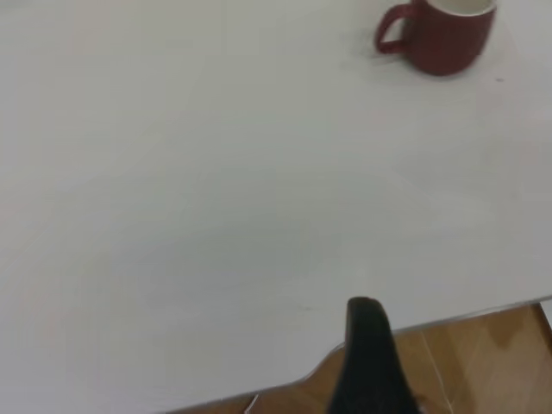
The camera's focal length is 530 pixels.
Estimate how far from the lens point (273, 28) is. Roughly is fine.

62 centimetres

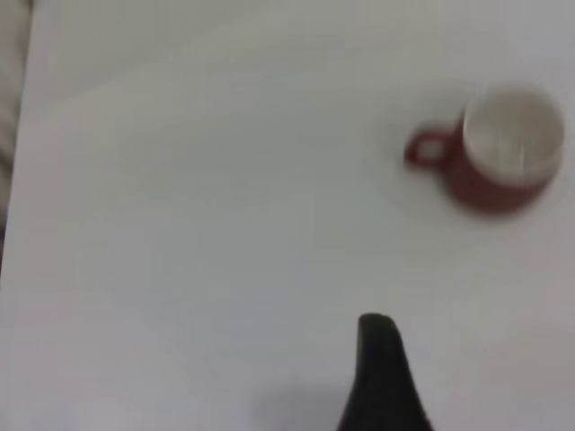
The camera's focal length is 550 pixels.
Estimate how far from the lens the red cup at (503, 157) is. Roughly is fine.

51 centimetres

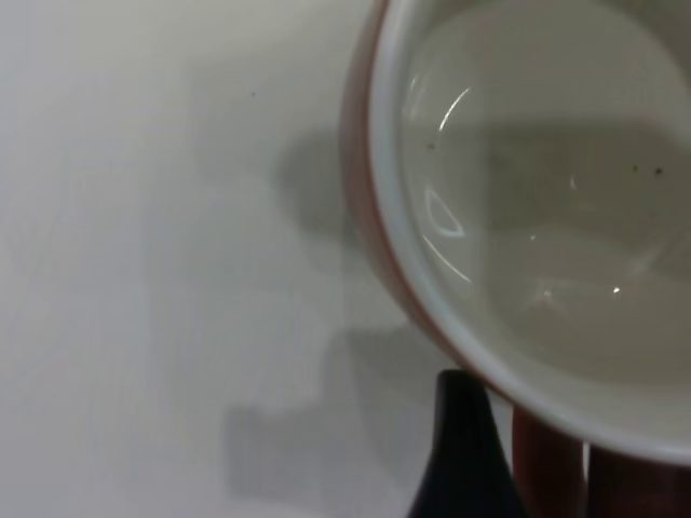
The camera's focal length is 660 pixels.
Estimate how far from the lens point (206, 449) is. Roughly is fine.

20 centimetres

